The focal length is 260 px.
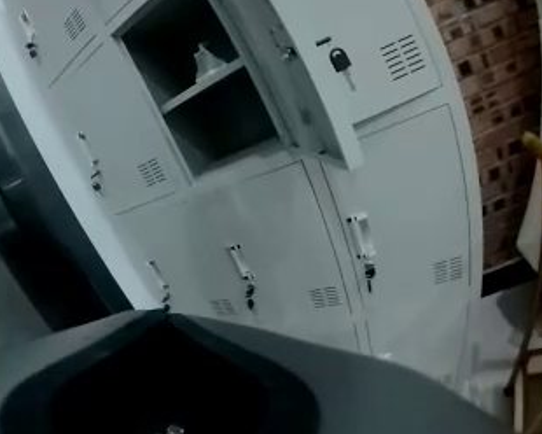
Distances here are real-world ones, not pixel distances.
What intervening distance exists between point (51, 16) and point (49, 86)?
8.42 inches

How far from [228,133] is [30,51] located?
2.412 feet

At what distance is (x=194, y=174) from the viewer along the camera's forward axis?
694 millimetres

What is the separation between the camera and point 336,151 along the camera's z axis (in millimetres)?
324

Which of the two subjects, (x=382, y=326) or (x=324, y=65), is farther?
(x=382, y=326)

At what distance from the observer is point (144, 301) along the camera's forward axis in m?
0.822

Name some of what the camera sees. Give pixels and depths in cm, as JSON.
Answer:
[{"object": "shelf", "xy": [205, 84], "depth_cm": 54.6}, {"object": "door", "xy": [315, 21], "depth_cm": 42.0}]

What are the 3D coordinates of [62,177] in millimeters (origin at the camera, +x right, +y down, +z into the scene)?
(-605, -107, 604)

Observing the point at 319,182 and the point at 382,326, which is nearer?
the point at 319,182

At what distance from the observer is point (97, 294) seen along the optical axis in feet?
2.097

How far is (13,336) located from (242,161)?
880 millimetres

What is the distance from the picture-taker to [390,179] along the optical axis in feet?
1.777

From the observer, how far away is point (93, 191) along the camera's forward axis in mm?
689

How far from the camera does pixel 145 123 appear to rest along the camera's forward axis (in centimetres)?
55.7

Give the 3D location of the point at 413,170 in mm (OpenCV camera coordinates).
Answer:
(283, -83, 526)

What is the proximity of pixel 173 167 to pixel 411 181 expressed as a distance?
521 millimetres

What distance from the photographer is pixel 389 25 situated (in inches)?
16.11

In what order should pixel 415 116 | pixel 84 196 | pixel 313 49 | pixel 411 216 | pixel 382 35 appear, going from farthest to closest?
pixel 84 196 > pixel 411 216 > pixel 415 116 > pixel 382 35 > pixel 313 49
